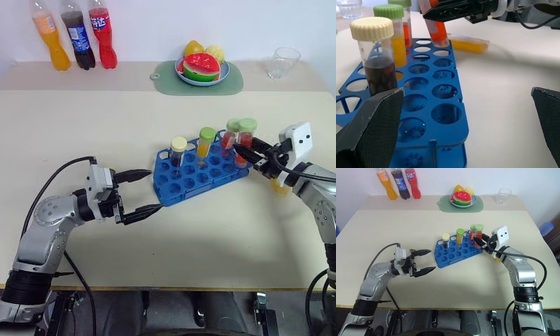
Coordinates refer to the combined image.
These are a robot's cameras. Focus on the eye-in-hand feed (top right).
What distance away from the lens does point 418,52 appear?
0.970 feet

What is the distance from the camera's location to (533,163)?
180 mm

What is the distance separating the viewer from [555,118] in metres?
0.078

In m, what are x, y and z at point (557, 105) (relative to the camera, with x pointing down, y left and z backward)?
(0.009, -0.046, -0.077)

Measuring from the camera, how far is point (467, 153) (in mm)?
192

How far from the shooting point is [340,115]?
17.6 cm

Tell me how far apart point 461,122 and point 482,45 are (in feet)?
0.943

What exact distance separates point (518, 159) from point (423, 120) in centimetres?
10.3

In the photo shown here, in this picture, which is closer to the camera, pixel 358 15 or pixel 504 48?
pixel 504 48

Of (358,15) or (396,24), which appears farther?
(358,15)

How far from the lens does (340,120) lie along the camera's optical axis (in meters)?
0.171

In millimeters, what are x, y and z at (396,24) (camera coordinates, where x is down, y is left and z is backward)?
(-75, 63, -229)

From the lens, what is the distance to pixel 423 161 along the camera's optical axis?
0.578ft

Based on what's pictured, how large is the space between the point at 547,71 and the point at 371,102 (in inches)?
13.51

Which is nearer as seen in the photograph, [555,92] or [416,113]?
[555,92]

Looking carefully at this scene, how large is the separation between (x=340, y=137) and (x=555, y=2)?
13.38 inches

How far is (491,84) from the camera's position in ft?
0.985
